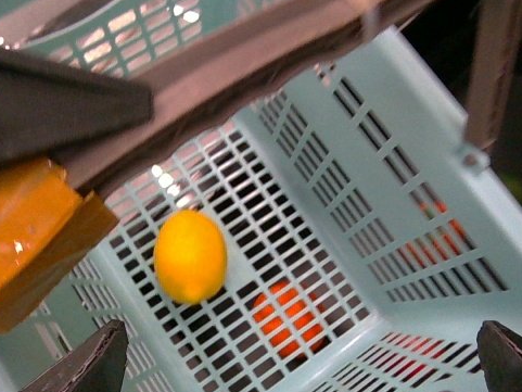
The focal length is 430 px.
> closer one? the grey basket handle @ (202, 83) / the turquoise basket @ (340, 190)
the grey basket handle
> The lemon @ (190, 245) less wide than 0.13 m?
yes
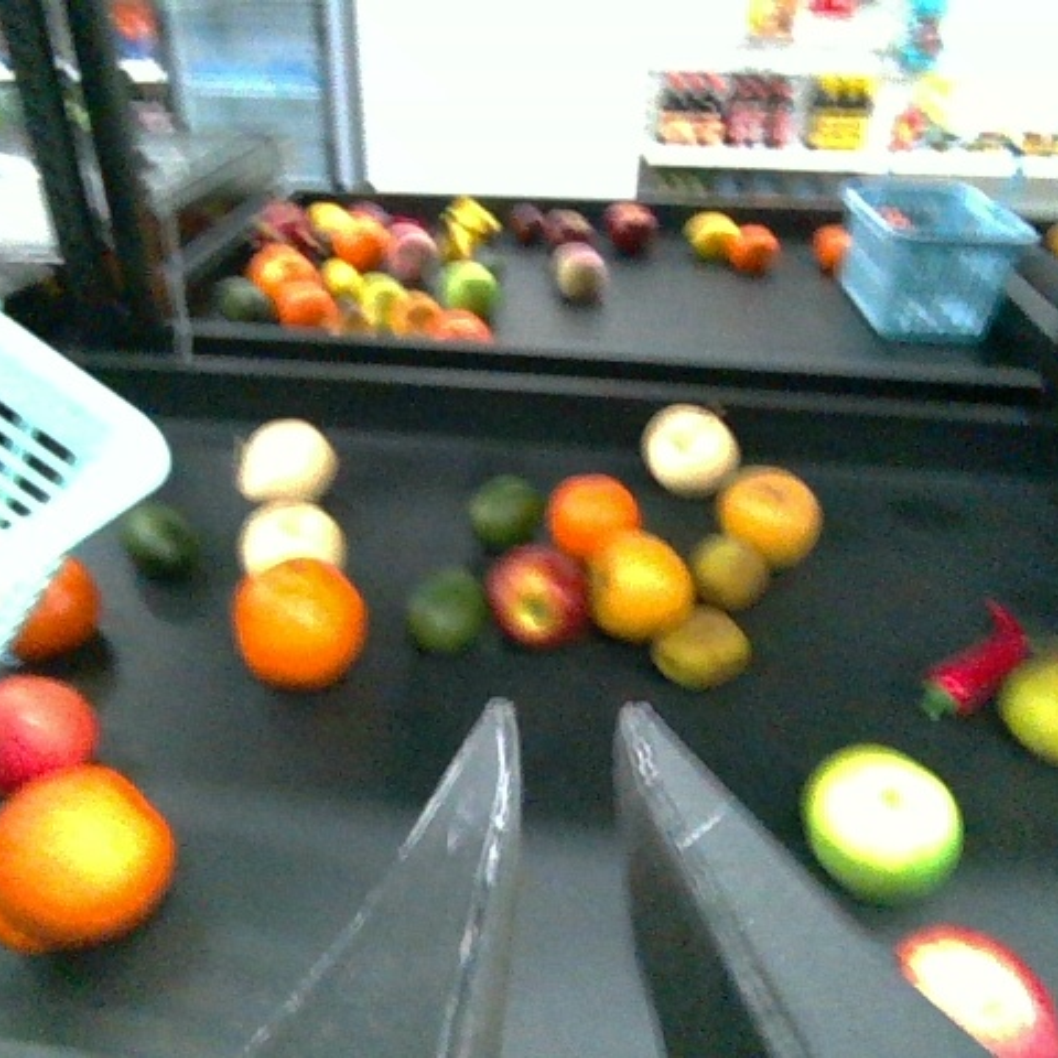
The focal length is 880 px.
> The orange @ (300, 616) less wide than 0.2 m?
yes
